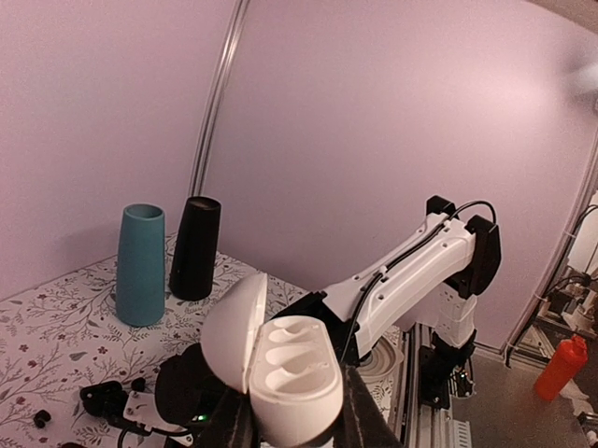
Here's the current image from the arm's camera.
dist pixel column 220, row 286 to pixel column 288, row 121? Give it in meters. around 0.452 m
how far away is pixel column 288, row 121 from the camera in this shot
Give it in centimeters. around 81.1 cm
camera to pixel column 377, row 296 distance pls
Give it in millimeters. around 283 mm
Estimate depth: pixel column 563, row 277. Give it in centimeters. around 61.5 cm
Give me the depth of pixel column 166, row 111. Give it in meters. around 0.717 m
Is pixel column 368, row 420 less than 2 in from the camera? no
